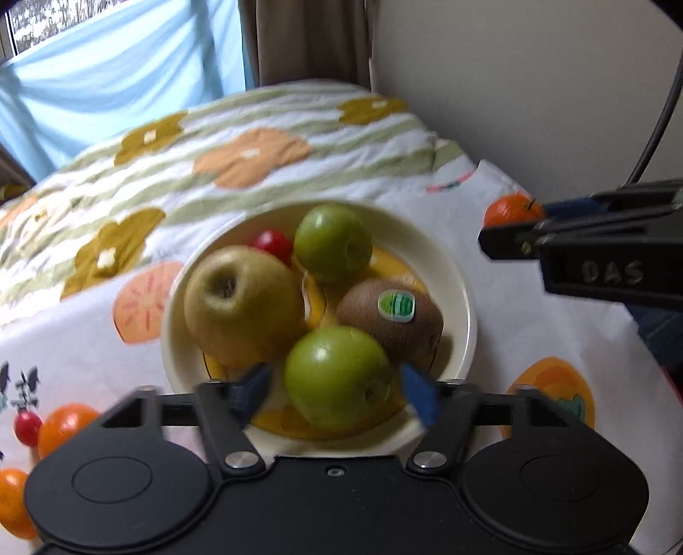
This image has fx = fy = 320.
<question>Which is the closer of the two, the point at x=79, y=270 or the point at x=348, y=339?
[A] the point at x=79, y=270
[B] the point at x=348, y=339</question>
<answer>B</answer>
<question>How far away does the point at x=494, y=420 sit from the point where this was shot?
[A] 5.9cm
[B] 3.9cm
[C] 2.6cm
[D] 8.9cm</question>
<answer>D</answer>
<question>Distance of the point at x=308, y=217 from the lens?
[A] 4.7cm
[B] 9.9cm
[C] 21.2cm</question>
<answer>C</answer>
